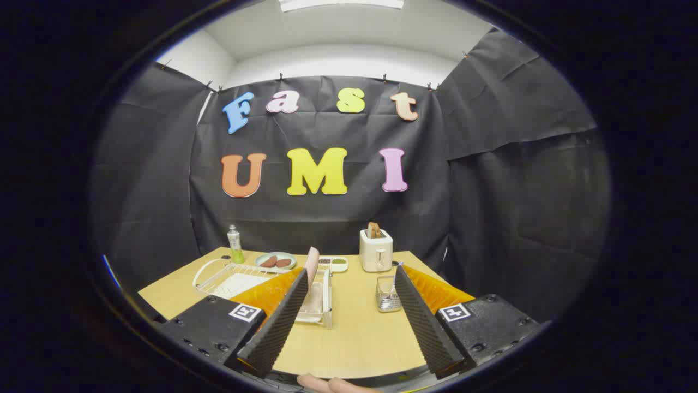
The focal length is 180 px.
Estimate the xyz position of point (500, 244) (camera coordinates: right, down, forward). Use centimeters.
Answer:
(70.9, 24.2, 59.8)

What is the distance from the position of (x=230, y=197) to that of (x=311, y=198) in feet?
1.73

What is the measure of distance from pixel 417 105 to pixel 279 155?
1.04m

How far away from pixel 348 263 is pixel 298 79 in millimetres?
1431

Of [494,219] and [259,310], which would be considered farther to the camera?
[494,219]

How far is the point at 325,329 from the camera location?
32.0 cm

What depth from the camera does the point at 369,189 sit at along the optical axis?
1025 millimetres

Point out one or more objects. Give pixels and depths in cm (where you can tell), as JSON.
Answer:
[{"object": "pink plate", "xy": [311, 265]}, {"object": "green bottle", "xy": [235, 245], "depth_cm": 67.2}, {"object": "small wire basket", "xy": [387, 295]}, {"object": "white dish rack", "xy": [319, 300]}, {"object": "white toaster", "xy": [376, 251], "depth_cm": 68.9}, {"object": "wire tray", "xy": [229, 278]}]

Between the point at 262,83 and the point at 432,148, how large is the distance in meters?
1.38

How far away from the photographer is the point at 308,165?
976 mm

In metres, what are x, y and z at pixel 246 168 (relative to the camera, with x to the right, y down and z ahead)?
(-0.659, -0.231, 0.914)

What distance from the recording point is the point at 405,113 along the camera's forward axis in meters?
1.03

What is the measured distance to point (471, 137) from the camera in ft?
2.49

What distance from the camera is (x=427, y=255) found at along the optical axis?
108.4cm

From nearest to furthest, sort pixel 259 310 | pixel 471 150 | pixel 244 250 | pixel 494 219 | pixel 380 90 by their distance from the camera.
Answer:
1. pixel 259 310
2. pixel 494 219
3. pixel 471 150
4. pixel 244 250
5. pixel 380 90

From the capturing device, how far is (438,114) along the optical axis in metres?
1.03

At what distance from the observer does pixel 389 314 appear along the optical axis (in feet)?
1.26

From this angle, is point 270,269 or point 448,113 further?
point 448,113
